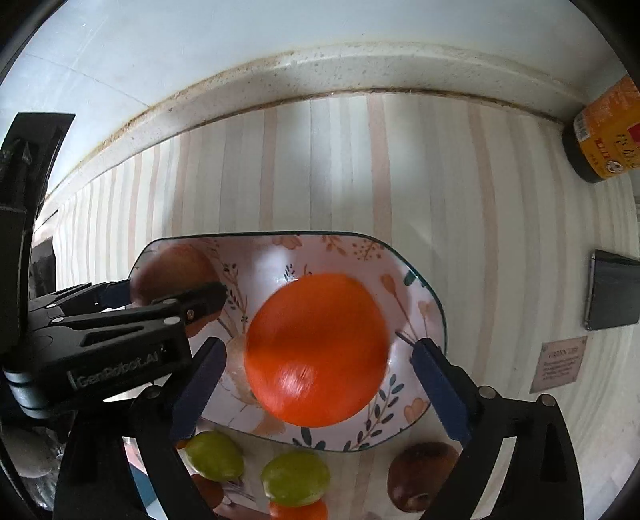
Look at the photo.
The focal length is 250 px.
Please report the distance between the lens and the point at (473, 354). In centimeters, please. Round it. 15cm
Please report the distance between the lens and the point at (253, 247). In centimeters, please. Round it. 16cm
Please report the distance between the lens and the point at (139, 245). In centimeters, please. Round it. 22cm
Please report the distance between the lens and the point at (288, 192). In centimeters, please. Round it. 18cm
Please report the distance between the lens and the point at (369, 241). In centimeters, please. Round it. 14cm
